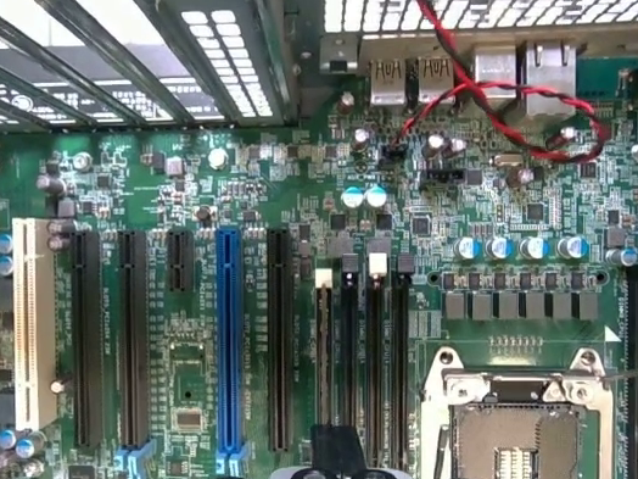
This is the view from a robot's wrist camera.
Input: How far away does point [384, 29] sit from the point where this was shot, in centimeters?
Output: Approx. 16.2 cm.
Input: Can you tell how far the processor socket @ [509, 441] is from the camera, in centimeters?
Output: Approx. 19.5 cm.
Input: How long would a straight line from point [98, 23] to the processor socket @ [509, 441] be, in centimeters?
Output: Approx. 20.4 cm.
